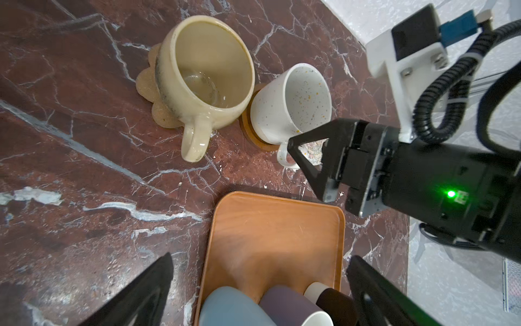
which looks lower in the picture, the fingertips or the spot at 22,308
In the picture, the spot at 22,308 appears lower than the fingertips.
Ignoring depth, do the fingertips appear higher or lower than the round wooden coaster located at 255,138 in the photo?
The fingertips are lower in the photo.
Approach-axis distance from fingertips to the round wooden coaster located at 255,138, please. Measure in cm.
22.3 cm along the approach axis.
